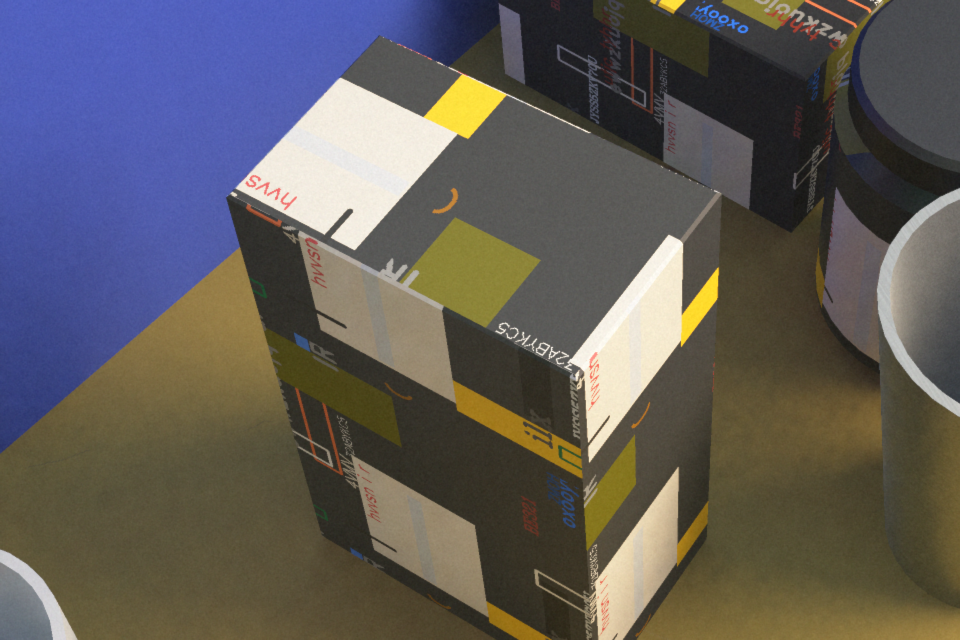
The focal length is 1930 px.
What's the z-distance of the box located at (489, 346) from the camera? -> 412 mm
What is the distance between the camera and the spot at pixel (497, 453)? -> 449 mm
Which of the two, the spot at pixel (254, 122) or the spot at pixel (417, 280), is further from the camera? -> The spot at pixel (254, 122)
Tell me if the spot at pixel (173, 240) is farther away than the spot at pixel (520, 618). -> Yes
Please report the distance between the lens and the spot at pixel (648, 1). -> 580 mm
